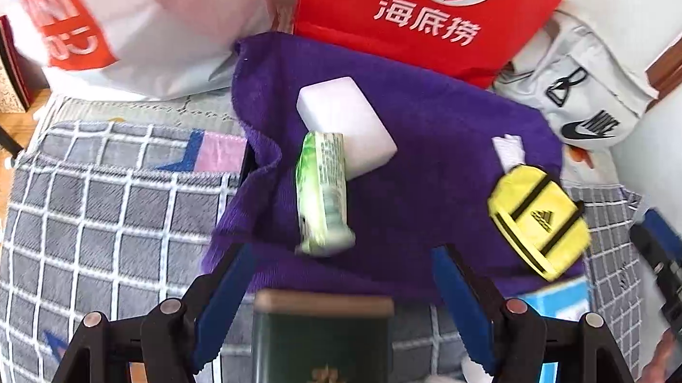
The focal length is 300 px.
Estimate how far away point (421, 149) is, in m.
0.275
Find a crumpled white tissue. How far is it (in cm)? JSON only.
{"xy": [510, 148], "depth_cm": 29.8}
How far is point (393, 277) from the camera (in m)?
0.217
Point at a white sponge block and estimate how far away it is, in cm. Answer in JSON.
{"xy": [344, 124], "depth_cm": 22.8}
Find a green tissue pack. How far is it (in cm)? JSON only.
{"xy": [324, 194], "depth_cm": 17.5}
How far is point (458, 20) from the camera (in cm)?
22.4
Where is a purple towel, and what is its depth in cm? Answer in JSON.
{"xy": [435, 167], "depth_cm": 27.1}
